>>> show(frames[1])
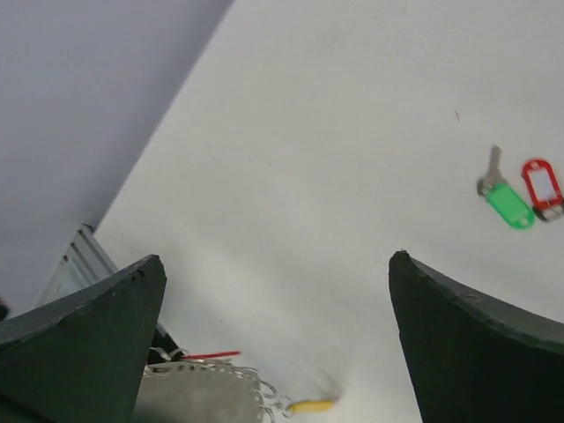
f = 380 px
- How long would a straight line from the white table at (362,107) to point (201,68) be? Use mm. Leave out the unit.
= 354
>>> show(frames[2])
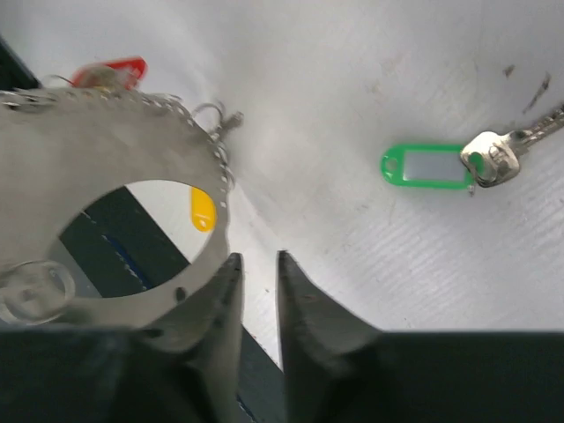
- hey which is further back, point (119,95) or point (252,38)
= point (252,38)
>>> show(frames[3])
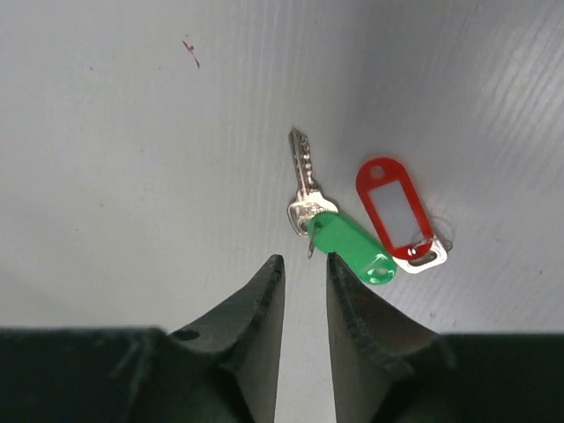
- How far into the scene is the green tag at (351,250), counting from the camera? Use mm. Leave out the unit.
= 180
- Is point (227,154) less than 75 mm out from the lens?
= no
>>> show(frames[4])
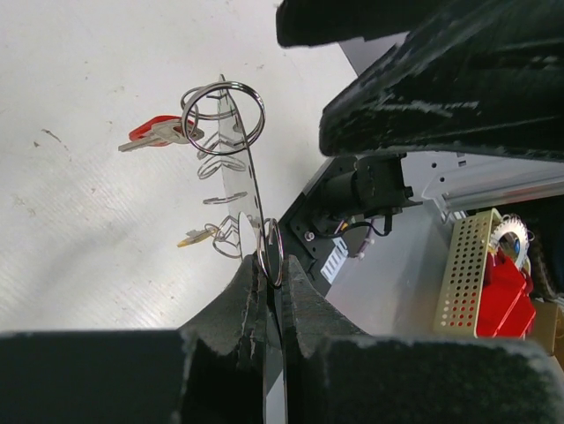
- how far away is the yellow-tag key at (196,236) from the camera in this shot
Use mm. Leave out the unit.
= 415
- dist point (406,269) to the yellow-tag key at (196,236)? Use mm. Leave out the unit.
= 428
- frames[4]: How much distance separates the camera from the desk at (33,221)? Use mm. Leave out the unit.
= 326
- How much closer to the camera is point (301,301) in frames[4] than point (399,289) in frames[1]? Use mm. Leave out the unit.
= 40
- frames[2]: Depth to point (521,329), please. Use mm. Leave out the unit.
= 190
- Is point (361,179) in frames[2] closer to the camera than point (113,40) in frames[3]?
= no
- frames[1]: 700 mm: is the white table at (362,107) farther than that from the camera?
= no
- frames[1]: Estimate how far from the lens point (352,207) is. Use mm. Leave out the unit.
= 430
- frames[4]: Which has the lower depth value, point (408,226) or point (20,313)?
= point (20,313)
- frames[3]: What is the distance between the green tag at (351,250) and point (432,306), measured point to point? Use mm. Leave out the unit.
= 52
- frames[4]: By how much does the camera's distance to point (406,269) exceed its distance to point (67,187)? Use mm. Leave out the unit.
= 343
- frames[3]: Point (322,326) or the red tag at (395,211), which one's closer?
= red tag at (395,211)
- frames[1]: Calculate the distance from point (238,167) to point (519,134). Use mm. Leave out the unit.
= 344
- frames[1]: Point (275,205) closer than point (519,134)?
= no
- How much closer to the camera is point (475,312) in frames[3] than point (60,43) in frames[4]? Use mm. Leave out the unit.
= 190
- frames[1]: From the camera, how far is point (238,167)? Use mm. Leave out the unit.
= 548
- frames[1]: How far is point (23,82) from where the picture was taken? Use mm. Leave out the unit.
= 572
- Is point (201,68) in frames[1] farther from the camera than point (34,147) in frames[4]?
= yes
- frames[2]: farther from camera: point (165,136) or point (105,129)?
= point (165,136)
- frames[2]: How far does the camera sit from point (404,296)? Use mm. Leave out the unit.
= 217
